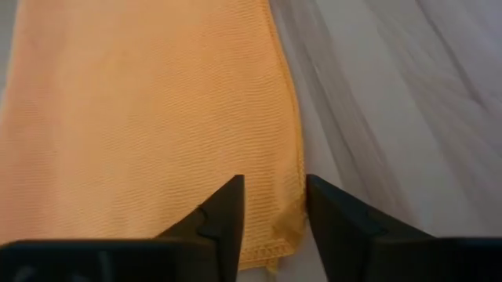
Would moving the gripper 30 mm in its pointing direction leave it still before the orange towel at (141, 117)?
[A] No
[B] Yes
[B]
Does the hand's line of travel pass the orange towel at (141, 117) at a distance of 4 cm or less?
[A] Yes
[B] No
[B]
